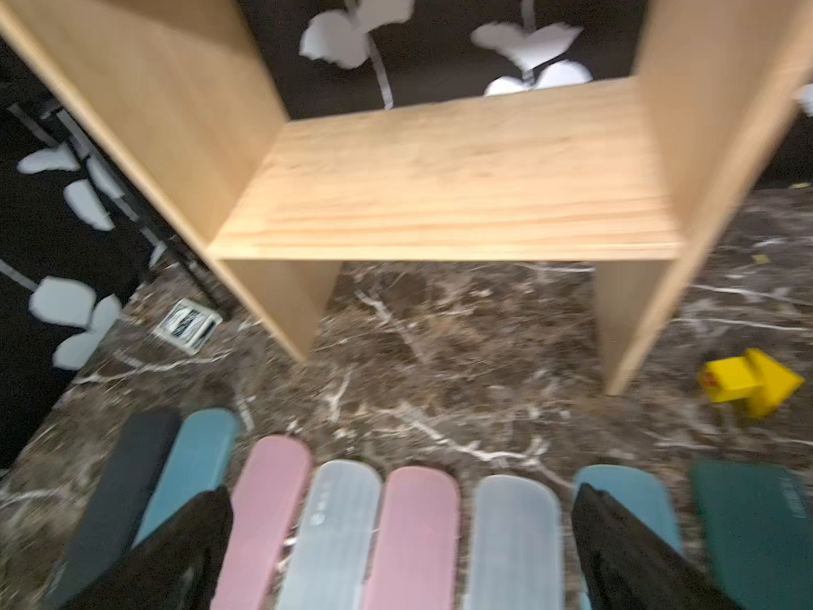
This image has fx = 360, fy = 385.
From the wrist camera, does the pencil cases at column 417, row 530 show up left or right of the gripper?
right

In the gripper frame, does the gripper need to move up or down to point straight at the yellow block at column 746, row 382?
down

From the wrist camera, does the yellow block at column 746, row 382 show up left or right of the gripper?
right

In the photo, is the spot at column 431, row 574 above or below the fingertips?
below

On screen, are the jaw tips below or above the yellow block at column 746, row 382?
below

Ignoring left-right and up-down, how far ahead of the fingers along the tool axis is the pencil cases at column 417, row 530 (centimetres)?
15.6 cm

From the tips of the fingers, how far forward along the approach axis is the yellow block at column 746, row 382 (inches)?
8.2 in

